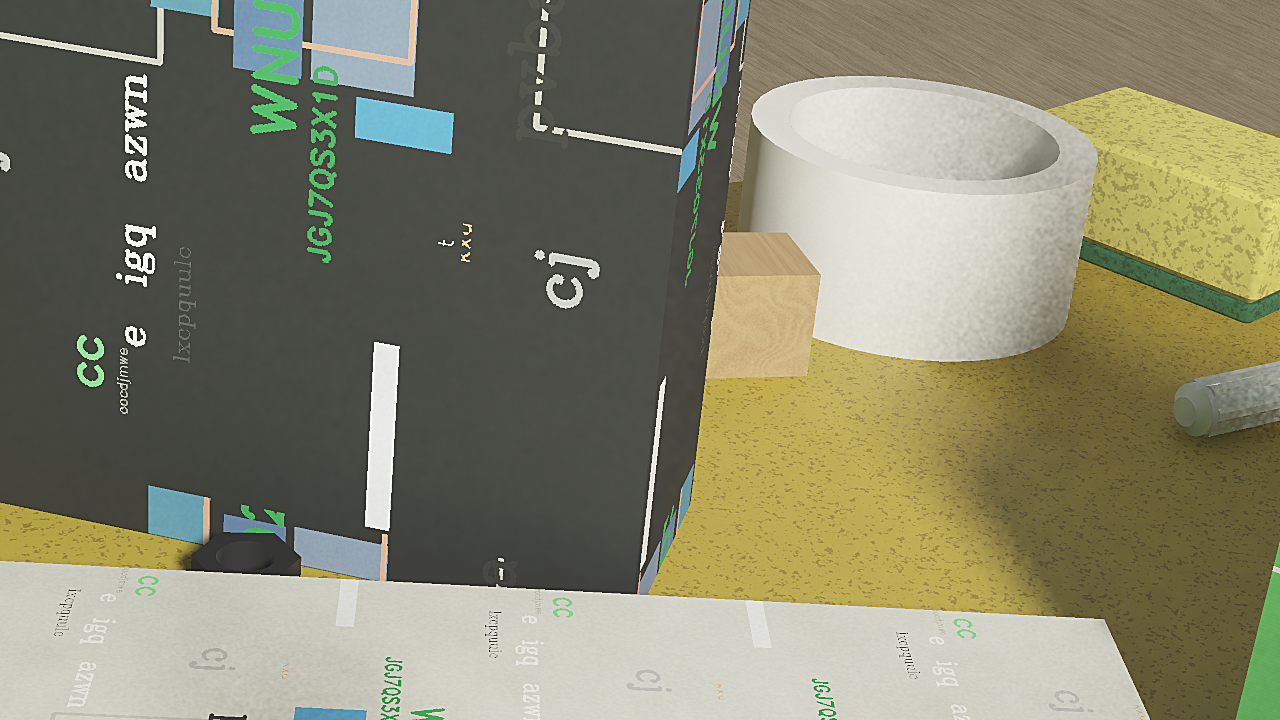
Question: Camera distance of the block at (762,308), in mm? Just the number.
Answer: 576

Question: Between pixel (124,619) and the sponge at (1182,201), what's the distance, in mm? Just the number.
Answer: 355

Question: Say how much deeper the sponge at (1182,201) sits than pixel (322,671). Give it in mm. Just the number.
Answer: 238

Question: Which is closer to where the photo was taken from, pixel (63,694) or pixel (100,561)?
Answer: pixel (63,694)

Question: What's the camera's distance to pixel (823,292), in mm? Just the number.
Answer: 605

